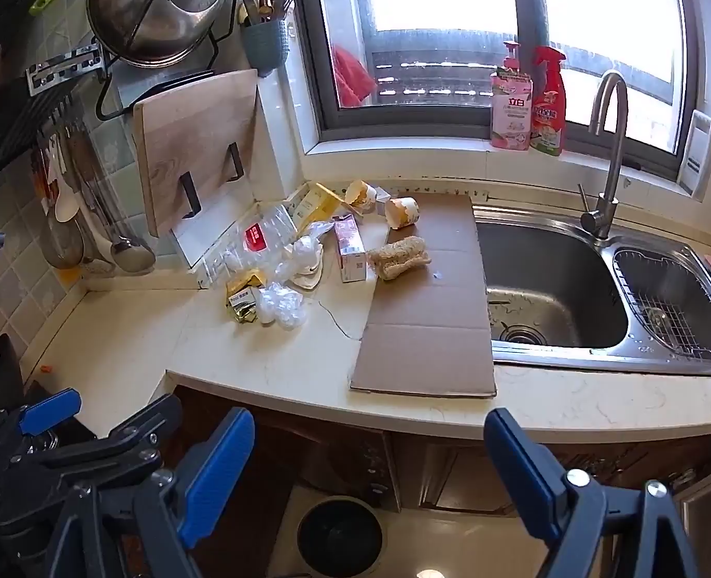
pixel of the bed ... Not visible
bin in frame ... YES
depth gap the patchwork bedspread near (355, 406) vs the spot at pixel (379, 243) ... Not found
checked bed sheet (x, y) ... Not visible
